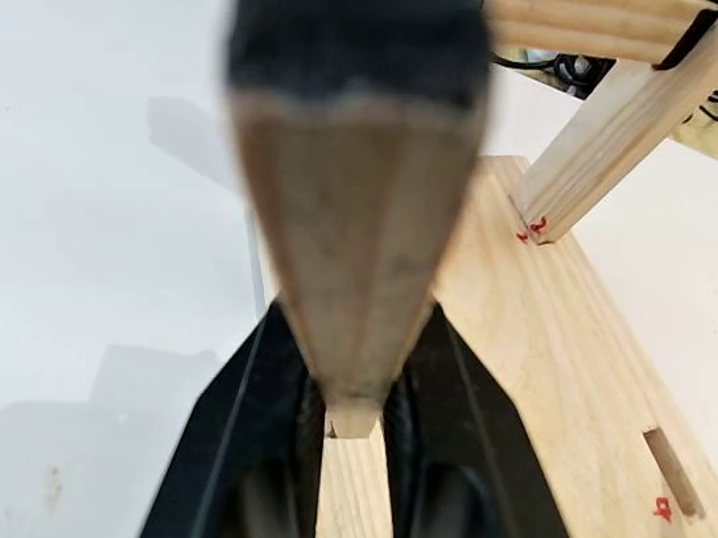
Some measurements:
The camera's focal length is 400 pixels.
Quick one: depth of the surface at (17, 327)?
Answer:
16.2 centimetres.
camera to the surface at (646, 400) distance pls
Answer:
19.4 centimetres.
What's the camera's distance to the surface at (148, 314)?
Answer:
17.8 centimetres.
